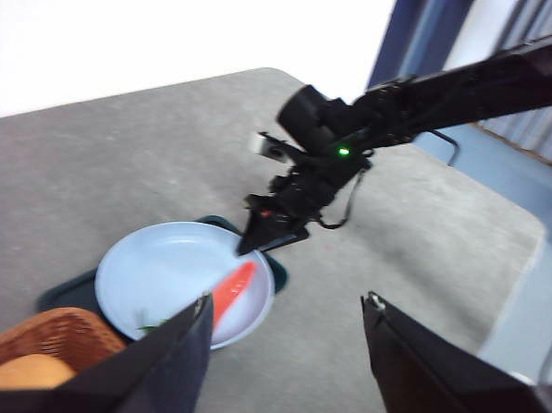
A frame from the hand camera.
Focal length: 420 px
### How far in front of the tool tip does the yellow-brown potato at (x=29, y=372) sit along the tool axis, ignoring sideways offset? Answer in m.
about 0.16 m

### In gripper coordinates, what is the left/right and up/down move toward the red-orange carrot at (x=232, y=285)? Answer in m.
left: 0.07 m, down: 0.20 m

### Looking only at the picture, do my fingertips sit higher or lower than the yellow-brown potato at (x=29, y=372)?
higher

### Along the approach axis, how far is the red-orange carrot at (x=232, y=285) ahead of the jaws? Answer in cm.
about 36 cm

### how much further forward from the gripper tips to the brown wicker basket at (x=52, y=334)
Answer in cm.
about 22 cm

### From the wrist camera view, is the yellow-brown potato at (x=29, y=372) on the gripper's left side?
yes

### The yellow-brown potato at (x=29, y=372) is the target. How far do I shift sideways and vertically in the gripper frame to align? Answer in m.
left: 0.21 m, down: 0.16 m

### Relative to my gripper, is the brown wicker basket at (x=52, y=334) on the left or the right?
left

